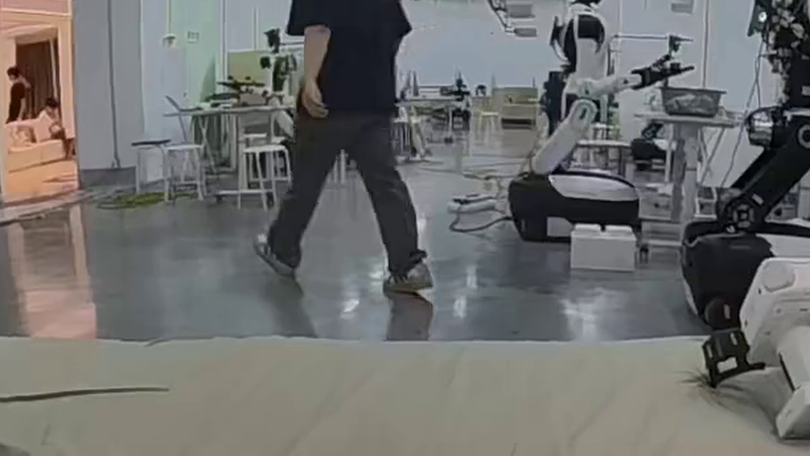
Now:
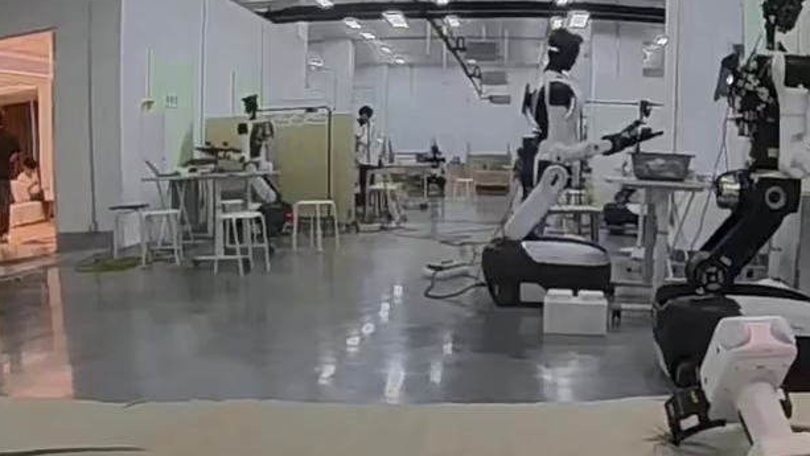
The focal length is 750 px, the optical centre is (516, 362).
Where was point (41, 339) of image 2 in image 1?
[63, 277]
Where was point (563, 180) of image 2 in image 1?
[591, 114]
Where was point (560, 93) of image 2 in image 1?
[589, 26]
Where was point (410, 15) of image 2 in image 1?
out of view
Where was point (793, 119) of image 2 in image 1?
out of view
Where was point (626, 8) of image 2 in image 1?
out of view
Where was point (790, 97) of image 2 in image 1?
out of view
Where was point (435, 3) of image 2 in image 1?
out of view
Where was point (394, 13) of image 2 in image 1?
out of view
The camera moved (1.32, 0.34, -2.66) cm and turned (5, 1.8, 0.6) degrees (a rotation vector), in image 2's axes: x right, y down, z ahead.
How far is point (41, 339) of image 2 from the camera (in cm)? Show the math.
In image 1: (63, 277)
Lens distortion: too large to triangulate
Depth by eye ≈ 354.3 cm
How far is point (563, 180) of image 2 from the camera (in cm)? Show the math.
In image 1: (591, 114)
Lens distortion: too large to triangulate
Depth by eye ≈ 405.1 cm
